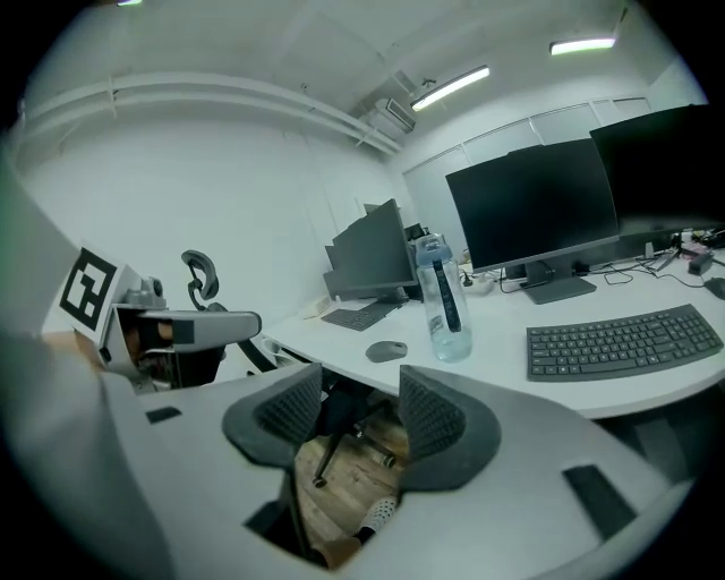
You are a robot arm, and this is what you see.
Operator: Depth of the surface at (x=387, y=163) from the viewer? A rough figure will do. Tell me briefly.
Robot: The z-distance from the camera to the surface at (x=387, y=163) is 299 centimetres.
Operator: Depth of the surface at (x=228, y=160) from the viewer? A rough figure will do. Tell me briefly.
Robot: The z-distance from the camera to the surface at (x=228, y=160) is 108 centimetres.
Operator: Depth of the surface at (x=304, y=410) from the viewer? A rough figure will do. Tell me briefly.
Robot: The z-distance from the camera to the surface at (x=304, y=410) is 9 centimetres.
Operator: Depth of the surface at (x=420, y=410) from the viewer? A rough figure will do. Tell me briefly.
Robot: The z-distance from the camera to the surface at (x=420, y=410) is 8 centimetres.
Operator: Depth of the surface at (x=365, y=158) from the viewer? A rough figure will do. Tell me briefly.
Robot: The z-distance from the camera to the surface at (x=365, y=158) is 258 centimetres.
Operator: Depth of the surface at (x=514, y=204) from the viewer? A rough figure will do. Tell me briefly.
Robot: The z-distance from the camera to the surface at (x=514, y=204) is 37 centimetres.
